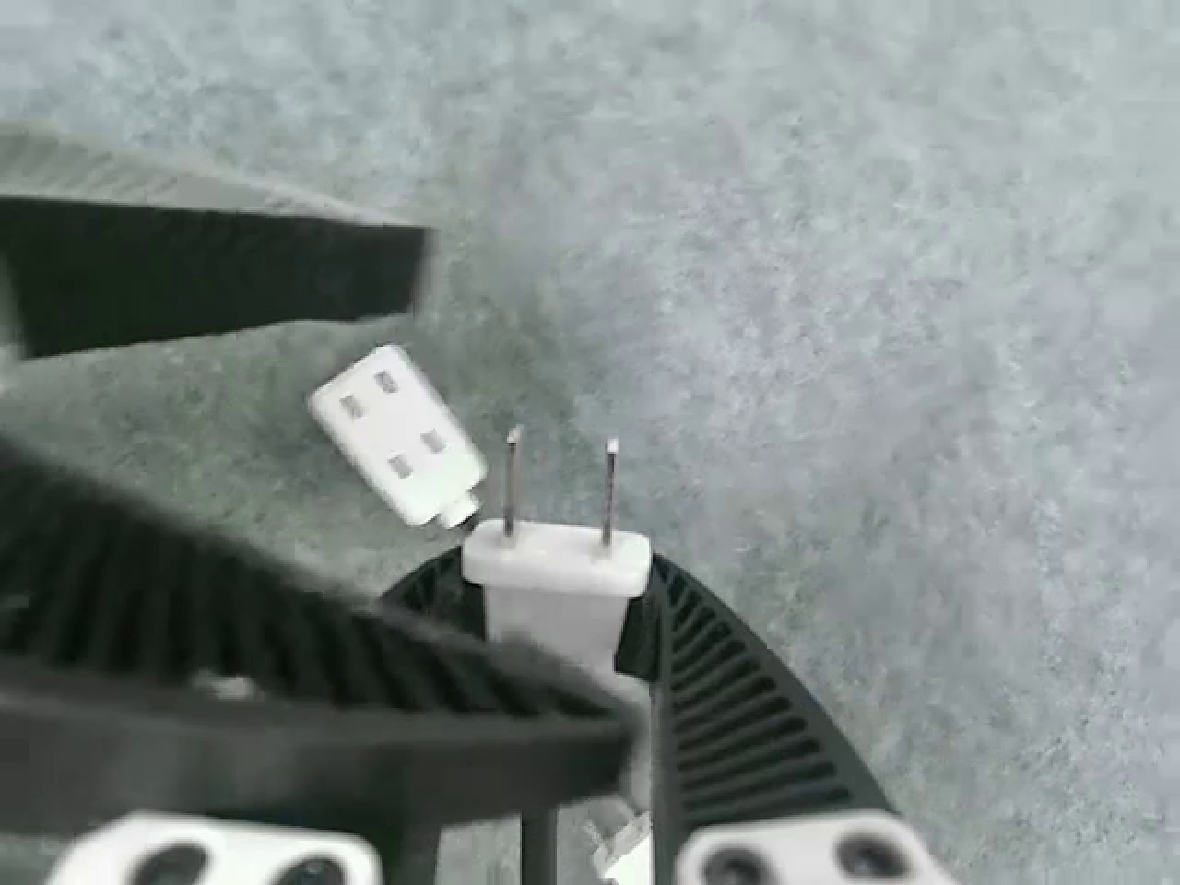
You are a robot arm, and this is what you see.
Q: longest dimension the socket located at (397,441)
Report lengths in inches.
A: 2.4 in
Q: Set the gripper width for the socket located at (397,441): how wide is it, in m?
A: 0.034 m
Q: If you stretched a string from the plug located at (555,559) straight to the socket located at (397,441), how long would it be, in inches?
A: 5.4 in
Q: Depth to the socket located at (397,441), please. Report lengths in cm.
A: 25.2 cm
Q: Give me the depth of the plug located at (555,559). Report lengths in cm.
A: 12.8 cm
